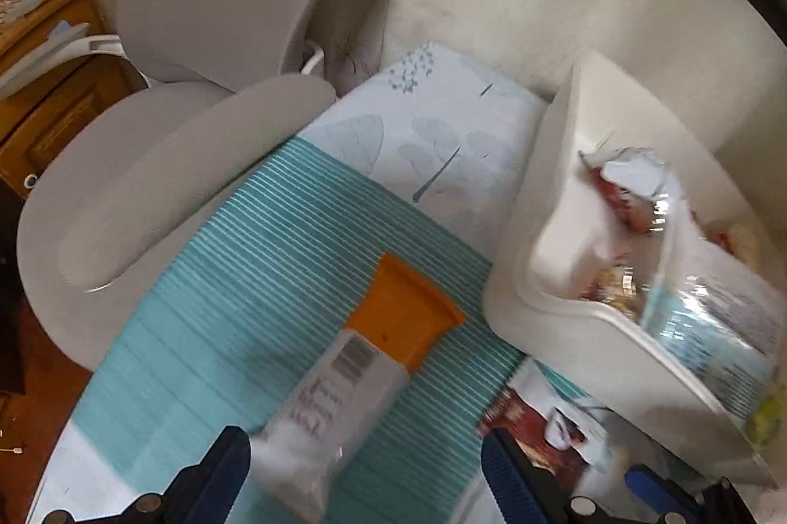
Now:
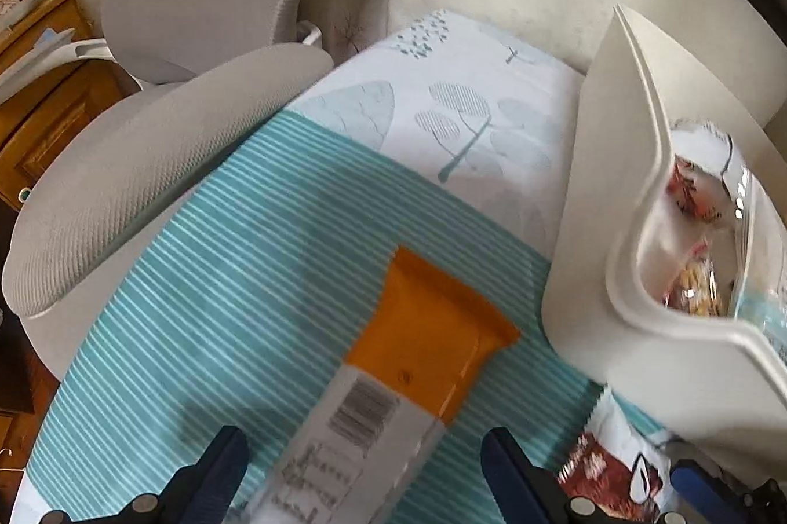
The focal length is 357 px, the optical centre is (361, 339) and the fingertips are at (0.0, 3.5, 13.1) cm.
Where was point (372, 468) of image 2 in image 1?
[358, 395]
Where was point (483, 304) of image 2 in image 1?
[438, 294]
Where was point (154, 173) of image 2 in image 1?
[192, 180]
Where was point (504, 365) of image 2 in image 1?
[453, 337]
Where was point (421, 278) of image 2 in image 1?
[398, 276]
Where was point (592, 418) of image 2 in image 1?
[515, 377]
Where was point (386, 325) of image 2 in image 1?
[372, 305]
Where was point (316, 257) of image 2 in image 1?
[320, 255]
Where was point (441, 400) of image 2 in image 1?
[407, 355]
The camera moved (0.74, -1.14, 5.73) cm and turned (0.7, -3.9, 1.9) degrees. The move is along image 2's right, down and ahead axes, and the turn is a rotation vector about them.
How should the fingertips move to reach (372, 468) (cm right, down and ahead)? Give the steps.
In image 1: (358, 395)
Lens distortion: too large to triangulate
Estimated depth ~ 10.5 cm
Right of the camera ~ 0.3 cm
Down from the camera ~ 4.0 cm
Offset = (right, down, depth) - fingertips = (0.3, 4.0, 10.5) - (0.0, 3.5, 13.1) = (0.3, 0.5, -2.6) cm
If I closed now, would that point be between the fingertips? maybe
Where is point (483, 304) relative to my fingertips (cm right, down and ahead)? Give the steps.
In image 1: (438, 294)
Lens distortion: too large to triangulate
Estimated depth ~ 12.5 cm
Right of the camera = (x - centre x) * depth / focal length = (483 - 361) * 12.5 / 357 = 4.3 cm
Down from the camera = (y - centre y) * depth / focal length = (304 - 339) * 12.5 / 357 = -1.2 cm
Offset = (right, down, depth) - fingertips = (4.3, -1.2, 12.5) - (0.0, 3.5, 13.1) = (4.3, -4.7, -0.6) cm
If I closed now, would that point be between the fingertips? no
